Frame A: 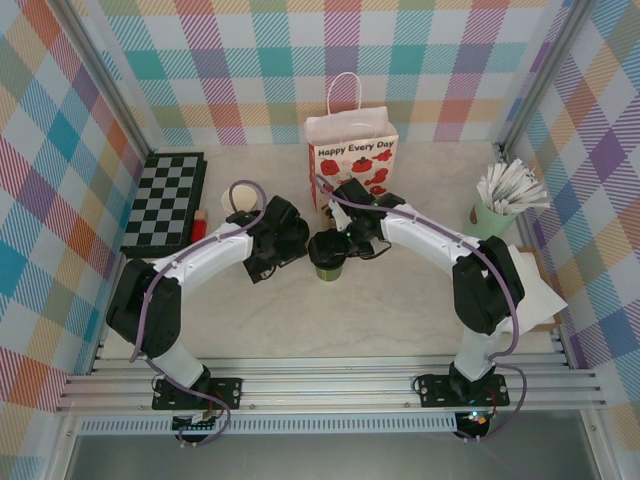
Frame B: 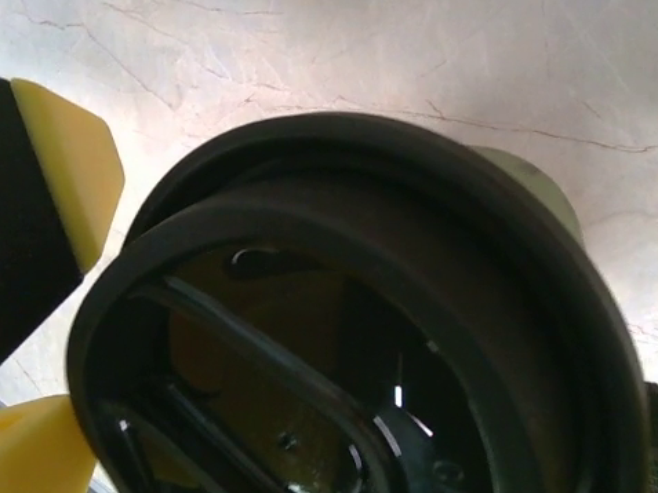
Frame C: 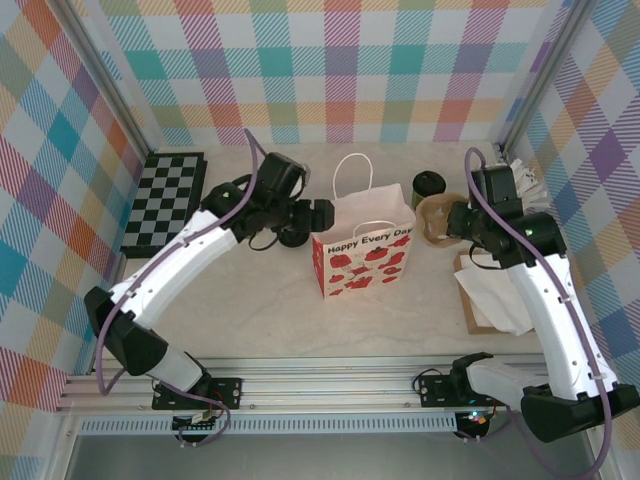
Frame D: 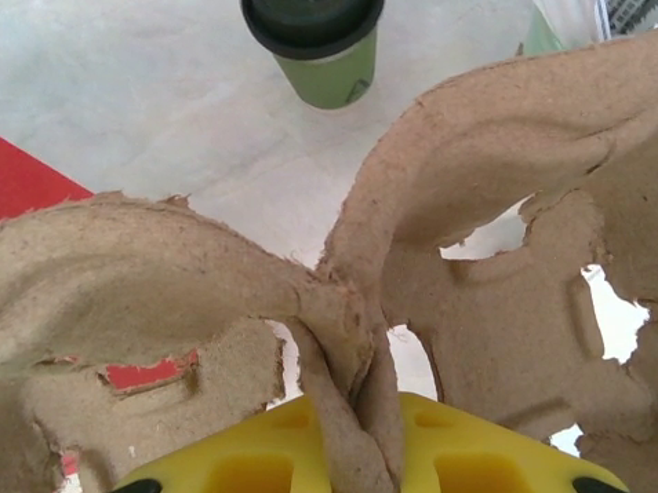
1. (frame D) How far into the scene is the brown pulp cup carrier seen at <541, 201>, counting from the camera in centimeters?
Around 10.6 centimetres.
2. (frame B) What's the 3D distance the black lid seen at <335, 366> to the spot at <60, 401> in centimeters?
Around 4.7 centimetres.
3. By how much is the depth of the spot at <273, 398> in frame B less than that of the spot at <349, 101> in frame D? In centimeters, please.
32.3 centimetres.
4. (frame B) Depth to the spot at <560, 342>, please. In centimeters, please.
Around 7.2 centimetres.
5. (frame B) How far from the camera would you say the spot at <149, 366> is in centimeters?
Around 9.2 centimetres.
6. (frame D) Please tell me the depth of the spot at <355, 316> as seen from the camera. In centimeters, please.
Around 6.8 centimetres.
